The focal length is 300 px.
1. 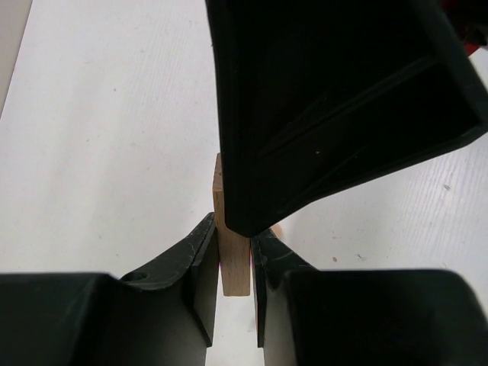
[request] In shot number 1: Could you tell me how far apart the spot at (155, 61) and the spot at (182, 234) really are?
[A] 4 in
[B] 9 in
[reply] [B] 9 in
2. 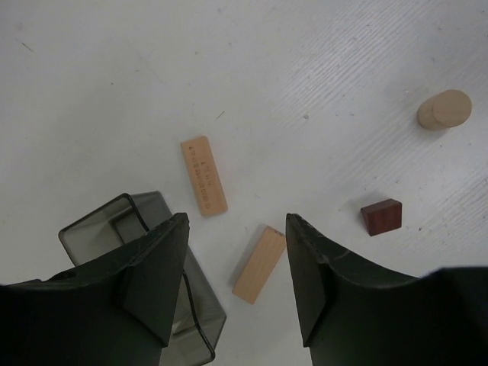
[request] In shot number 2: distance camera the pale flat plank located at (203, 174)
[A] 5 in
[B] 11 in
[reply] [B] 11 in
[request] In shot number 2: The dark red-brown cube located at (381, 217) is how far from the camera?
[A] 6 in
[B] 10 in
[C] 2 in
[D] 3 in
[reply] [B] 10 in
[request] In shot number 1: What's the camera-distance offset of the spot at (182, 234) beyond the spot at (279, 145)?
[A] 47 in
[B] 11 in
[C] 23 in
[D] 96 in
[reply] [B] 11 in
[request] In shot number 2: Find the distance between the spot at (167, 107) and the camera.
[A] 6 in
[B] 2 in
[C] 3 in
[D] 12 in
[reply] [D] 12 in
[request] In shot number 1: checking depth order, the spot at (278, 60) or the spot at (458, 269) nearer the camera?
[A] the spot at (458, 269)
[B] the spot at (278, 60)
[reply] [B] the spot at (278, 60)
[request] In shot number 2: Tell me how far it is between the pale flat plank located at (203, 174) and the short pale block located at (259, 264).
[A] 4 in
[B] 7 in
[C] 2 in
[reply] [A] 4 in
